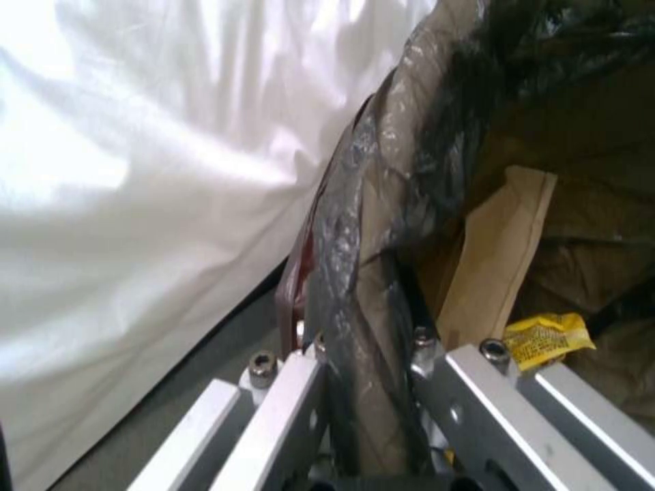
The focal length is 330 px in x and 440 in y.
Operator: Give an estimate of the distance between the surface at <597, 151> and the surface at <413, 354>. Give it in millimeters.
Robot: 151
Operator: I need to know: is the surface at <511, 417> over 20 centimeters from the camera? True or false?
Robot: false
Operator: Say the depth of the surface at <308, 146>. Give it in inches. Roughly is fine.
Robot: 11
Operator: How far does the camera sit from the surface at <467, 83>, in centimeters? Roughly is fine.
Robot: 12
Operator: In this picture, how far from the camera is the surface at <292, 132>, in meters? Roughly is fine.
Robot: 0.27
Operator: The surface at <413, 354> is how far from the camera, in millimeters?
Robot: 101
